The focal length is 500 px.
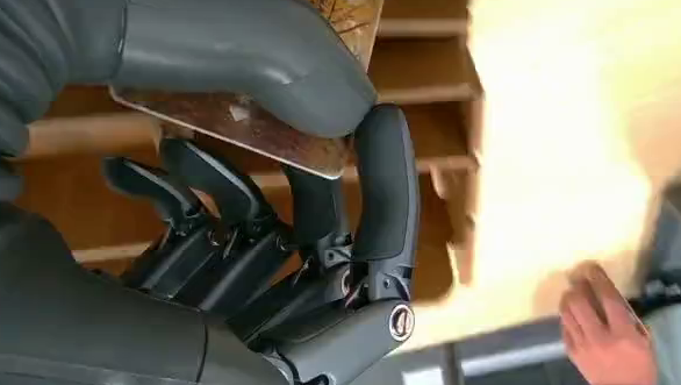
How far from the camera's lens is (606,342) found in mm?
473

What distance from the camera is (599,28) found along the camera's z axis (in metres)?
0.260

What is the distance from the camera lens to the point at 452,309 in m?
0.580

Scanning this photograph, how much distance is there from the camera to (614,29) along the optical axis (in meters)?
0.261

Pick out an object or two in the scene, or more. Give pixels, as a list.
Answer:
- thin card [230,127]

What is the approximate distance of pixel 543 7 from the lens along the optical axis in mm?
248

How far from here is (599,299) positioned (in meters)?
0.490

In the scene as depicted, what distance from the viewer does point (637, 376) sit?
465mm

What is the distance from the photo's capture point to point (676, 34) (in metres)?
0.265
